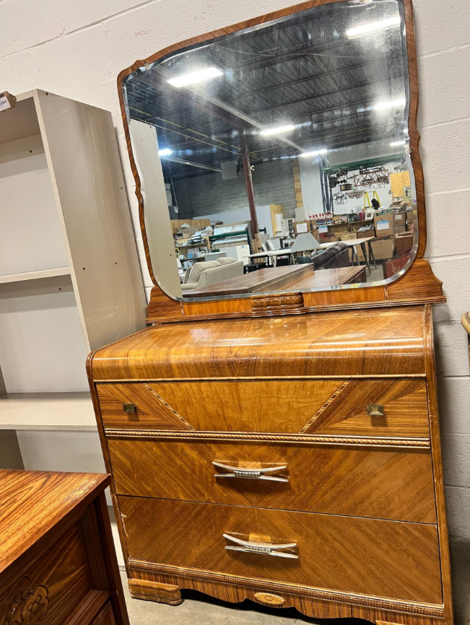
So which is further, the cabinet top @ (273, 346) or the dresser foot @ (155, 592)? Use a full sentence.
Comparing how far the cabinet top @ (273, 346) and the dresser foot @ (155, 592) are from the camera, the farther is the dresser foot.
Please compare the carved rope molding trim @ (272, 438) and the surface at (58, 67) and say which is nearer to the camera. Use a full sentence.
Comparing the carved rope molding trim @ (272, 438) and the surface at (58, 67), the smaller distance from the camera belongs to the carved rope molding trim @ (272, 438).
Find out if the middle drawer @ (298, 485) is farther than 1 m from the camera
yes
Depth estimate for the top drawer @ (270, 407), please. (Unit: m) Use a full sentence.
From where the picture was taken, the top drawer @ (270, 407) is about 2.04 m away.
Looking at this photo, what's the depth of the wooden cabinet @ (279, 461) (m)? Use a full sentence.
The depth of the wooden cabinet @ (279, 461) is 2.06 m.
